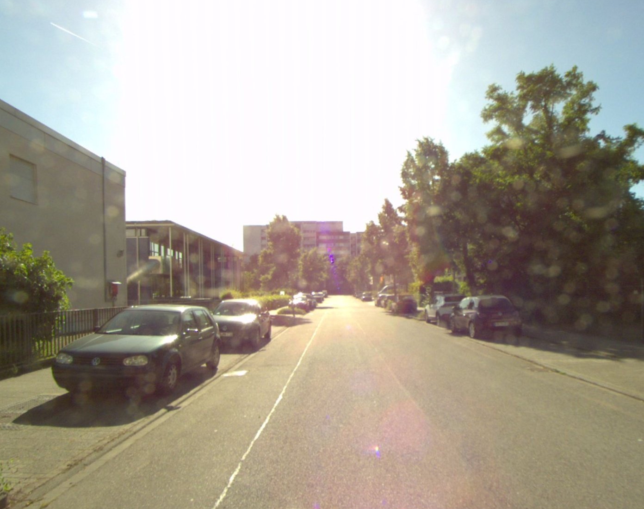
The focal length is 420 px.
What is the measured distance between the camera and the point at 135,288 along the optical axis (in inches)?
1297

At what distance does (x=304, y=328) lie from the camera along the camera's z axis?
67.8ft

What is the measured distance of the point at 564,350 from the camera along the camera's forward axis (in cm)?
1137

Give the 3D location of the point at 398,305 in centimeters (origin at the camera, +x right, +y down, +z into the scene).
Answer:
(607, 403, 3221)

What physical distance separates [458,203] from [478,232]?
191 centimetres

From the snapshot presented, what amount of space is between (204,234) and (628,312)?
33903 mm

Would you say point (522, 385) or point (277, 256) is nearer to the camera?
point (522, 385)

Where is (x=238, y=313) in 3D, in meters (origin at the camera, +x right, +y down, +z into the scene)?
(-2.79, 2.04, 14.30)

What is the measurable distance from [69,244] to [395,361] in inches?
605

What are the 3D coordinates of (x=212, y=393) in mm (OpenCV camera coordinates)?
(-1979, 2570, 7615)

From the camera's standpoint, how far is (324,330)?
19273 millimetres

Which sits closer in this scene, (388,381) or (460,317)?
(388,381)

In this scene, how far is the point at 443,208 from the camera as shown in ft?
78.0

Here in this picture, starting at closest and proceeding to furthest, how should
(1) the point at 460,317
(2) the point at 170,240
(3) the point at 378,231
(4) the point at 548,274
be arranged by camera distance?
(1) the point at 460,317 < (4) the point at 548,274 < (3) the point at 378,231 < (2) the point at 170,240

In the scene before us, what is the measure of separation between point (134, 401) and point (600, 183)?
67.6ft

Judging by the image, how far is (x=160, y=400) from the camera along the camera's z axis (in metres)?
6.62

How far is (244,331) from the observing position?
42.0 feet

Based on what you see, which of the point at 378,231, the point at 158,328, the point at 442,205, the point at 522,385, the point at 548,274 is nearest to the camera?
the point at 522,385

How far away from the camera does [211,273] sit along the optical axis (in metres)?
45.2

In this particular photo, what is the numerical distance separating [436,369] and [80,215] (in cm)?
1733

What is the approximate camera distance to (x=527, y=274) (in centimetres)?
1939

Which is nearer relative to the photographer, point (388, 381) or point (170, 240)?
point (388, 381)

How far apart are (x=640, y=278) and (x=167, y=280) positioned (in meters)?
33.5
